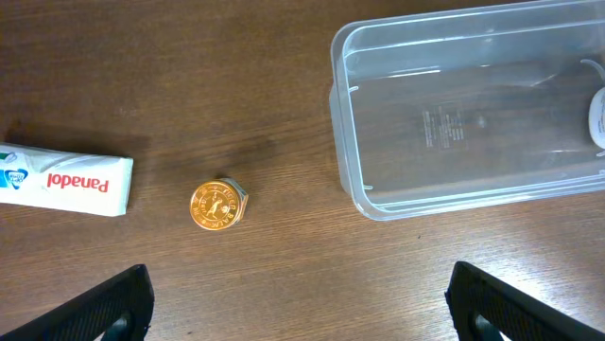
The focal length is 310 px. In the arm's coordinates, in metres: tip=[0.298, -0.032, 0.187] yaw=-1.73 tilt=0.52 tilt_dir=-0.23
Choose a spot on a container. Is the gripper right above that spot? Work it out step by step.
Container: at (465, 88)
Going straight down, the gripper lands at: (293, 220)
Gap right in the image ≈ 0.171 m
Gap up in the image ≈ 0.134 m
Image right, in the arm's axes = (cos(yaw), sin(yaw)) = (cos(-1.73), sin(-1.73)) = (-0.159, -0.987)
Image up, in the arm's axes = (-sin(yaw), cos(yaw)) = (0.987, -0.159)
Move = gap right × image right + gap up × image up = 0.171 × (-0.159, -0.987) + 0.134 × (0.987, -0.159) = (0.105, -0.190) m
Goal = tip + move = (0.298, -0.032) + (0.105, -0.190) = (0.403, -0.222) m
Distance to move = √(0.105² + (-0.190)²) = 0.217 m
Lined up (within 0.02 m)? 0.217 ≥ 0.02, so no
